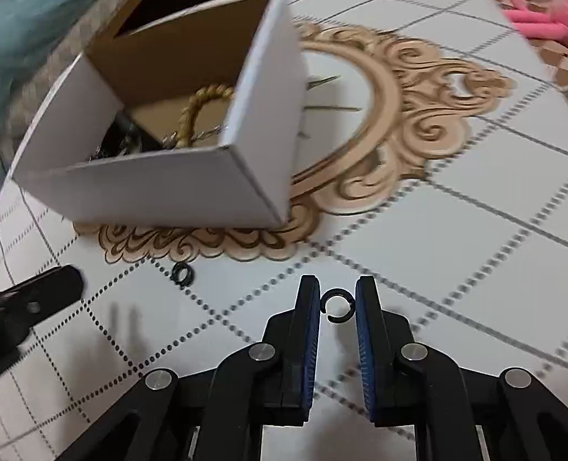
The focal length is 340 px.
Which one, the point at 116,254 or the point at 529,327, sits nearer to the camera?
the point at 529,327

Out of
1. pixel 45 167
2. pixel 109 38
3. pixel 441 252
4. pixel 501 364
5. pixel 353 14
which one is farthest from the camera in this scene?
pixel 109 38

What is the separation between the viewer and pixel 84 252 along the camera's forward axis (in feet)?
0.708

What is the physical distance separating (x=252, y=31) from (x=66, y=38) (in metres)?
0.583

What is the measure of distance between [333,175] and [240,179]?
65mm

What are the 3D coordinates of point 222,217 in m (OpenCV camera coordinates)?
(-0.032, -0.006, 0.173)

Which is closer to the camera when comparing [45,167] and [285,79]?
[285,79]

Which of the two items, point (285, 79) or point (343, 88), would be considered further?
point (343, 88)

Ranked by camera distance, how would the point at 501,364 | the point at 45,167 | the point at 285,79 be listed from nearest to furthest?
1. the point at 501,364
2. the point at 285,79
3. the point at 45,167

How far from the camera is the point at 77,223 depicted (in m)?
0.231

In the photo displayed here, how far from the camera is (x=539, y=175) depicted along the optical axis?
0.468 ft

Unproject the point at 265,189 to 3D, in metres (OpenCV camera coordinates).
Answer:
(-0.008, -0.017, 0.145)

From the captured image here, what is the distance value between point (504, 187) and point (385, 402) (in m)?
0.138

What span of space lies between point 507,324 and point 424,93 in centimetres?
14.5

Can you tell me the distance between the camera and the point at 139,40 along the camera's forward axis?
20.1 centimetres

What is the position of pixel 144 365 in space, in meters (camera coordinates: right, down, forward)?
(-0.080, 0.076, 0.168)

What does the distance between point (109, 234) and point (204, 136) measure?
0.096 m

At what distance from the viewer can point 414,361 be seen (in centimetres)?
7.0

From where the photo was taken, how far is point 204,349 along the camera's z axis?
0.162 m

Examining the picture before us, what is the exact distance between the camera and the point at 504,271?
132 mm

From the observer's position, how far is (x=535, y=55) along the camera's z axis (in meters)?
0.173

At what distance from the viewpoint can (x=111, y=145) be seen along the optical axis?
0.228m

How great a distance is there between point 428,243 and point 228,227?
0.105 meters
